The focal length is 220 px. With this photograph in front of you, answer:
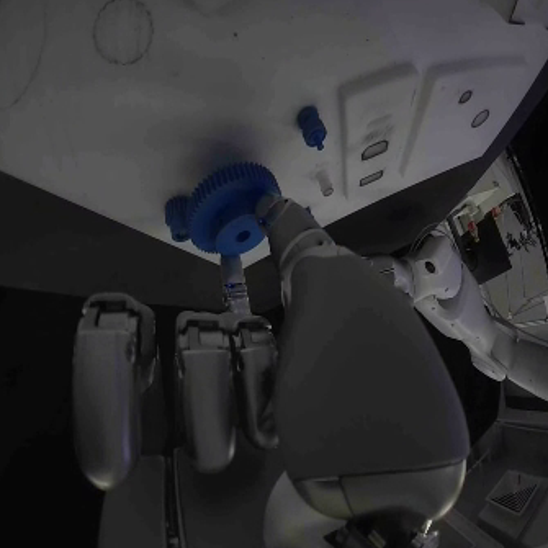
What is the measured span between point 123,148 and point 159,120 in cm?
2.3

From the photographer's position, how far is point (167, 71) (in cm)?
7.4

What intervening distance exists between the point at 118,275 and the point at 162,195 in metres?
0.12

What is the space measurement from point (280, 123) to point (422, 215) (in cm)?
37.7

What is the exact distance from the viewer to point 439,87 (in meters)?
0.10

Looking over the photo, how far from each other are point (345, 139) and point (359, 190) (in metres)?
0.08

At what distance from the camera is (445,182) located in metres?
0.26

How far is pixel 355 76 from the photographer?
0.335 ft

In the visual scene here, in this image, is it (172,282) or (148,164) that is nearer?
(148,164)

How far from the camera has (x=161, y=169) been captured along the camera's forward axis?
0.12 meters

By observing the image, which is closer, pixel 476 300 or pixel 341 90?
pixel 341 90

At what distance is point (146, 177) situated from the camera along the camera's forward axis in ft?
0.38

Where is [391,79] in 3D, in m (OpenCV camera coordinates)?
(0.068, -0.095, 0.101)

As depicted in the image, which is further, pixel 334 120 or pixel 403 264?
pixel 403 264

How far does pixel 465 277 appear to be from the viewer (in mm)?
293

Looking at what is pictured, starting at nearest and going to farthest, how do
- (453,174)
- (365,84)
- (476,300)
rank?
(365,84), (453,174), (476,300)

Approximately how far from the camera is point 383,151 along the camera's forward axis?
0.518 ft

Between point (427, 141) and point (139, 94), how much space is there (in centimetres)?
21.9

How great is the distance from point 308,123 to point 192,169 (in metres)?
0.07

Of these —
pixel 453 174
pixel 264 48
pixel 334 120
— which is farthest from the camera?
pixel 453 174

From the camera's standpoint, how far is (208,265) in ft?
0.87

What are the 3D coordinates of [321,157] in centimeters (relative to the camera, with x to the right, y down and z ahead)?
(3.6, -7.3, 15.9)

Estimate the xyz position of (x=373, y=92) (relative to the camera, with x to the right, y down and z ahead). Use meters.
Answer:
(0.058, -0.088, 0.107)
